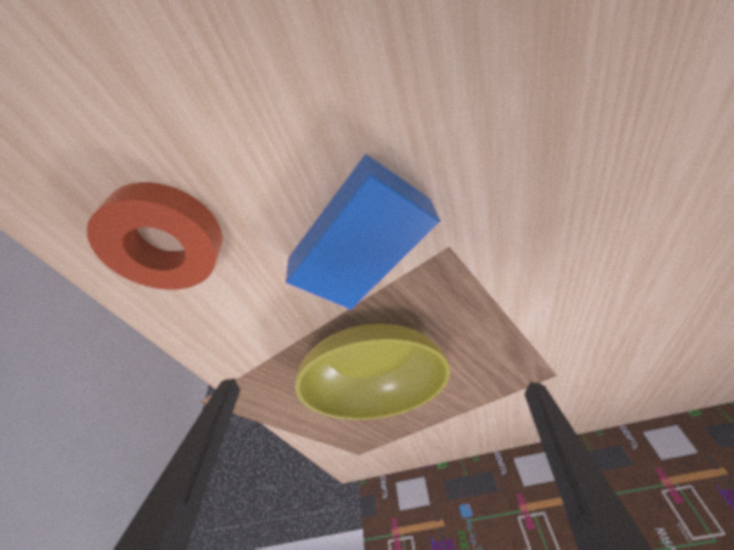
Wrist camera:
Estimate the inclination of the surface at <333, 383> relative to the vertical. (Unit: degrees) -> 53
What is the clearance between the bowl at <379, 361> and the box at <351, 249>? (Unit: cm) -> 2.6
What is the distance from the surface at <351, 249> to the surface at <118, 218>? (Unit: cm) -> 12.5
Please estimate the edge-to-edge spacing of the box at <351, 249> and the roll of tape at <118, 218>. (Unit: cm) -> 4.2
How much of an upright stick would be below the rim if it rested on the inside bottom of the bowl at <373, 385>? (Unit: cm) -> 3.1
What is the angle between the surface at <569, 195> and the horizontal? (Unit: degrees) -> 0
